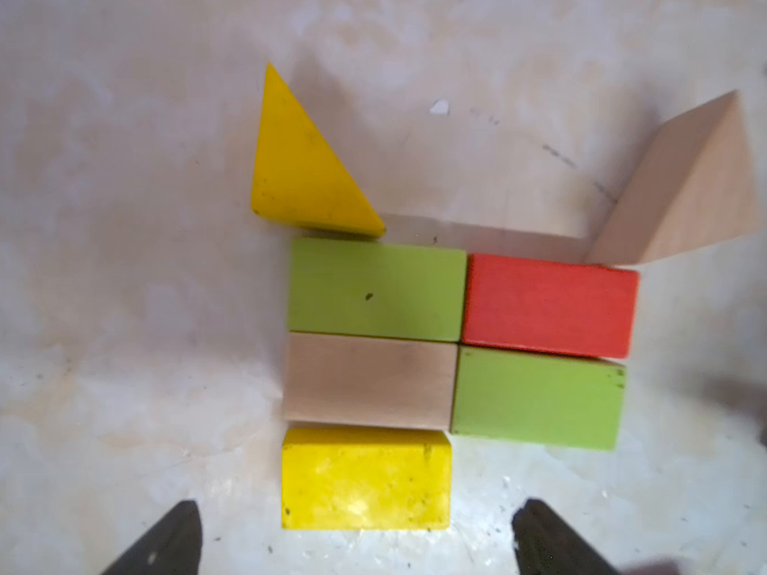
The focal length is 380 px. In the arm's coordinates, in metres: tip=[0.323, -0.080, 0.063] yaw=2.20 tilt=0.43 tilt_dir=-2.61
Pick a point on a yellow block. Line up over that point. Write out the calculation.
Yellow block: at (364, 477)
Spot straight below the gripper: (352, 455)
Error right in the picture ≈ 0.004 m
Error up in the picture ≈ -0.008 m
Picture right, in the arm's axes = (cos(yaw), sin(yaw)) = (cos(2.20), sin(2.20)) = (-0.589, 0.808)
Picture up, in the arm's axes = (-sin(yaw), cos(yaw)) = (-0.808, -0.589)
Move = error right × picture right + error up × picture up = 0.004 × (-0.589, 0.808) + (-0.008) × (-0.808, -0.589) = (0.004, 0.008) m
New position = tip + move = (0.323, -0.080) + (0.004, 0.008) = (0.327, -0.072) m
Length of the move = √(0.004² + 0.008²) = 0.009 m
Already lined up (within 0.02 m)? 0.009 < 0.02, so yes
